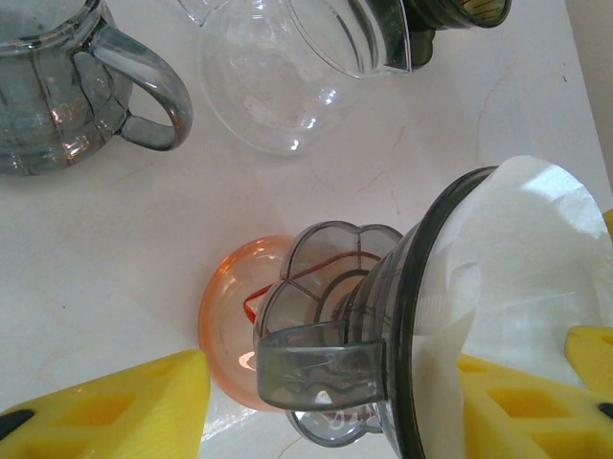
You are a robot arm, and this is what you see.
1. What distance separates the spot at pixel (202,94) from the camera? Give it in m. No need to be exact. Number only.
0.24
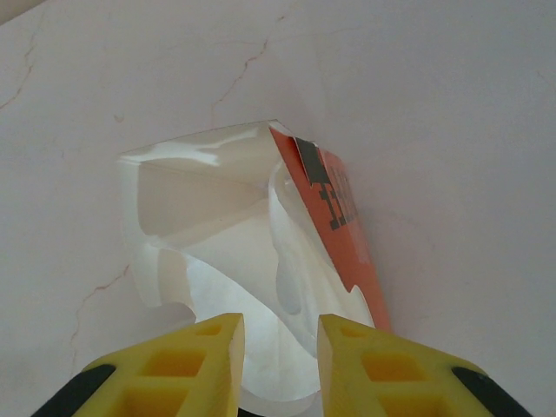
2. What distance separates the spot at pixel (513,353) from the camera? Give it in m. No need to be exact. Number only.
0.19
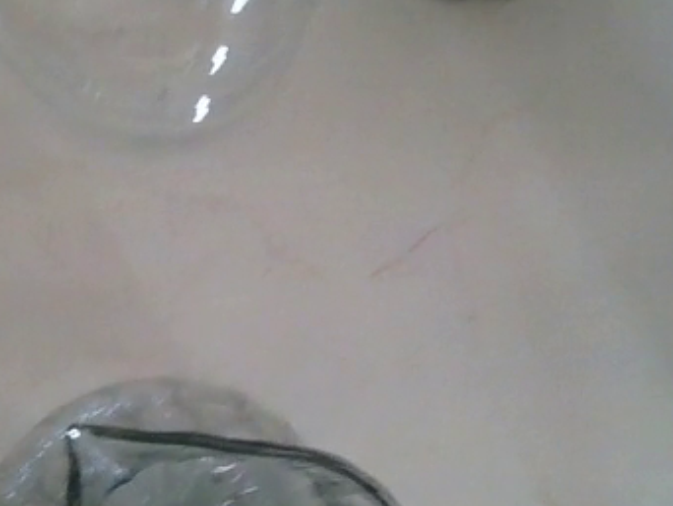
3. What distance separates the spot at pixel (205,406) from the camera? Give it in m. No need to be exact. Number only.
0.24
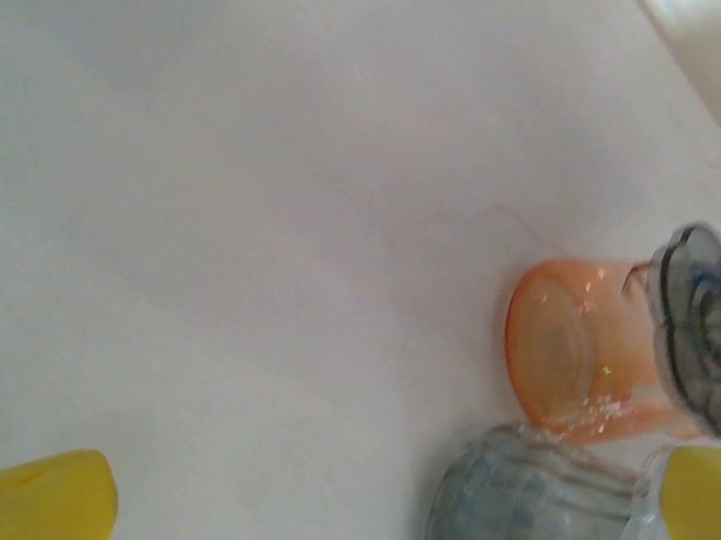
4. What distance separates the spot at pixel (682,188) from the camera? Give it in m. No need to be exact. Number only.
0.46
